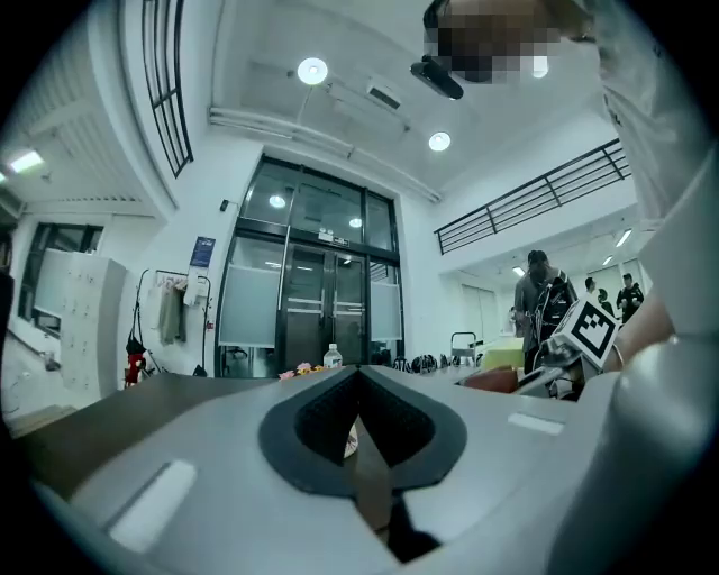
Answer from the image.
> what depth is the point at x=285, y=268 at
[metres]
2.62
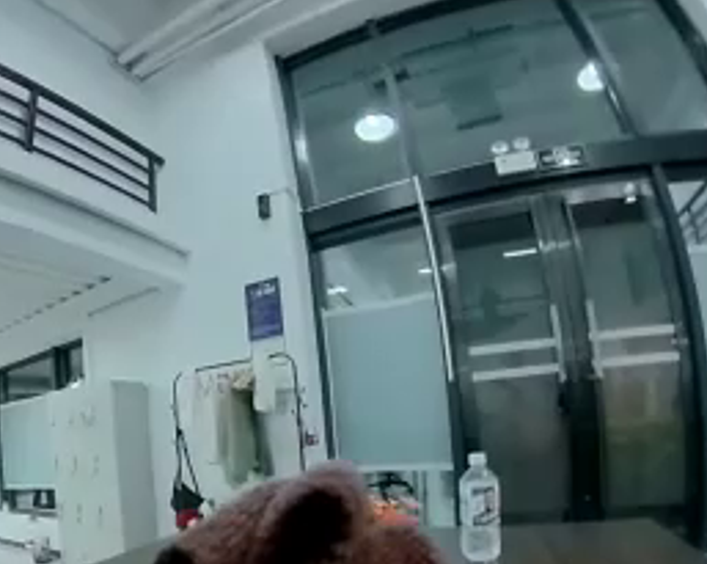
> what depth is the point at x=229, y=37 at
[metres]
3.76
